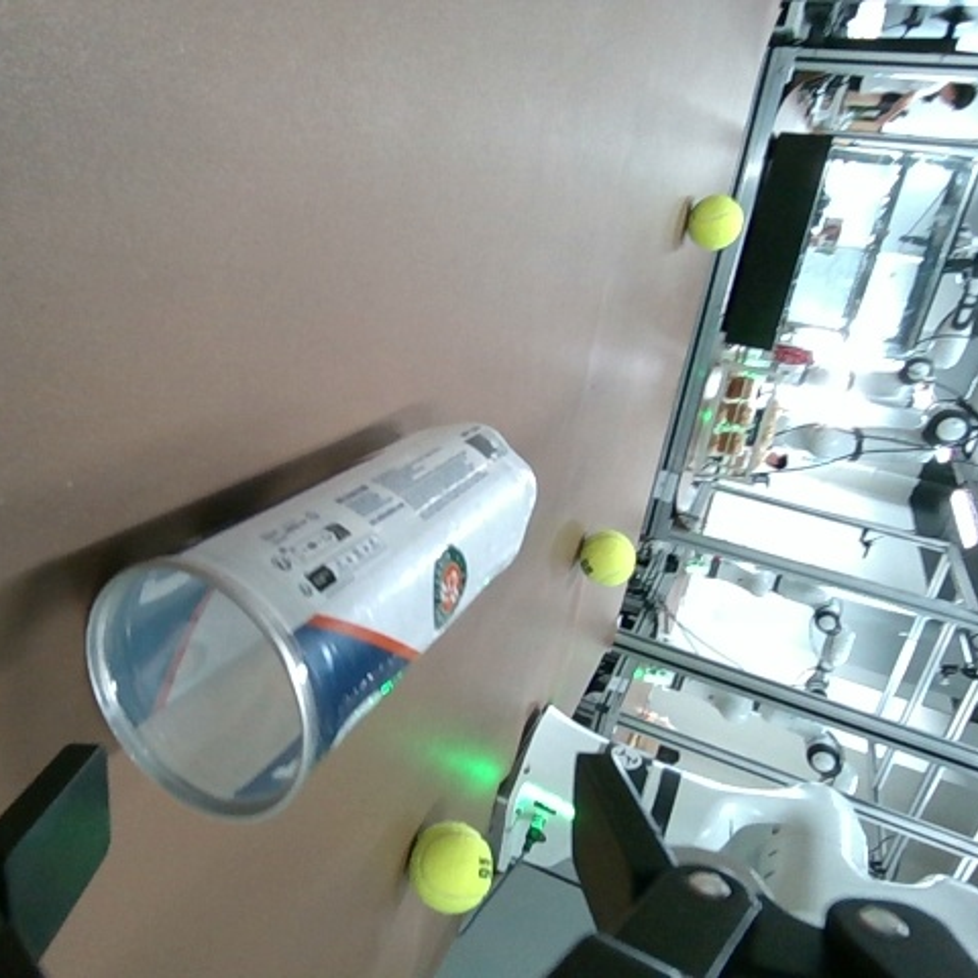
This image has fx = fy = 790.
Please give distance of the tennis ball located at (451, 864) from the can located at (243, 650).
Approx. 46.6 centimeters.
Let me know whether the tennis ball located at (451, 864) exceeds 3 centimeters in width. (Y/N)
Y.
